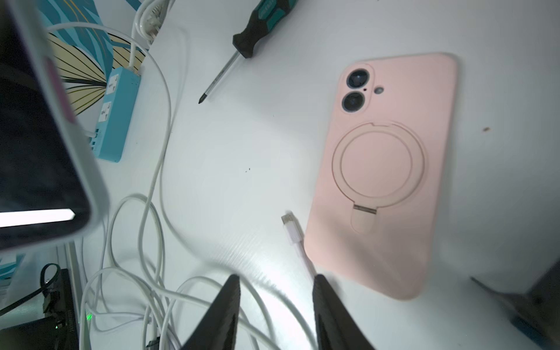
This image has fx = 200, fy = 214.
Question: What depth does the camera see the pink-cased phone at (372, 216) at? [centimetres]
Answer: Close to 13.4 centimetres.

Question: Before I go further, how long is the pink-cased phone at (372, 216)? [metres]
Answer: I make the pink-cased phone at (372, 216) about 0.155 metres.

